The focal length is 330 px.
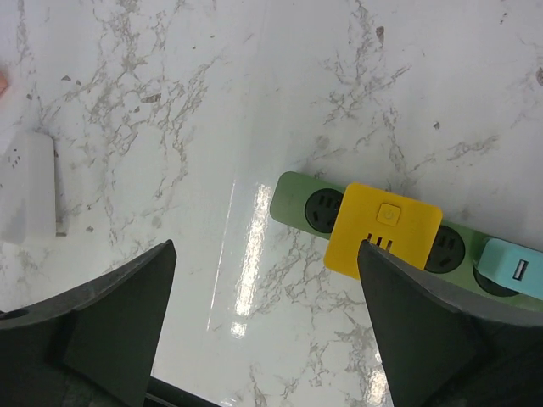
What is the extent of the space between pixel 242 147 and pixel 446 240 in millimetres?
198

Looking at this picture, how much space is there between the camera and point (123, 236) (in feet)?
1.220

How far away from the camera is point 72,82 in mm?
392

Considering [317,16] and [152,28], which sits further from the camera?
[152,28]

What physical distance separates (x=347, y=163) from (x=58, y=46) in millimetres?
375

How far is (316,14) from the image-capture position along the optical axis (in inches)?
12.05

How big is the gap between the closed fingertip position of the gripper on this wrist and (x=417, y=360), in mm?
75

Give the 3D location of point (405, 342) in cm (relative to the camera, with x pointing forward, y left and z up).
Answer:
(9.9, -4.0, -4.2)

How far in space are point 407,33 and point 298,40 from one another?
0.316 feet

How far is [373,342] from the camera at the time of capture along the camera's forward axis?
293 millimetres

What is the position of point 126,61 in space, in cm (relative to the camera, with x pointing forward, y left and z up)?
(36.9, 16.0, 16.0)

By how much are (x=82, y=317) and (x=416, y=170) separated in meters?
0.271

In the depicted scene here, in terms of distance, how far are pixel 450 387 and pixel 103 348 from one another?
8.6cm

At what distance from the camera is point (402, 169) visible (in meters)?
0.285

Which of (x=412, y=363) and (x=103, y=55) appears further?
(x=103, y=55)

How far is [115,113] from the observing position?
0.374 metres

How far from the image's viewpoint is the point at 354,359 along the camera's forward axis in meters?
0.298

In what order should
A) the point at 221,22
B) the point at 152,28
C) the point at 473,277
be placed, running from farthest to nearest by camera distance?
the point at 152,28
the point at 221,22
the point at 473,277

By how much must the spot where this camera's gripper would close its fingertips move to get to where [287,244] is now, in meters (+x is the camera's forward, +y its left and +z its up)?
(0.167, -0.018, -0.018)

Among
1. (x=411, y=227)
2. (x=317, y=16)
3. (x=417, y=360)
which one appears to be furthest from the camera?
(x=317, y=16)

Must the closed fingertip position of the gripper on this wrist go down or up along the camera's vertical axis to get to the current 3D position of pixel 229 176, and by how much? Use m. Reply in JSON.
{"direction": "up", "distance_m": 0.048}

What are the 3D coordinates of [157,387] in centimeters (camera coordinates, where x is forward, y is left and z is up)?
(36.2, 12.4, -20.2)

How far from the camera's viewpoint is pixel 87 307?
0.081 m

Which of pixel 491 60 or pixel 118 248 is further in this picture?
pixel 118 248

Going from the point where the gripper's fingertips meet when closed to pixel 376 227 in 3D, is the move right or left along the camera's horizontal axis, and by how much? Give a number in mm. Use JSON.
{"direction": "right", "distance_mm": 67}

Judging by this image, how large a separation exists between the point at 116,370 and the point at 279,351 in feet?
0.820

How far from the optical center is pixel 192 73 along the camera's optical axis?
34.5 cm
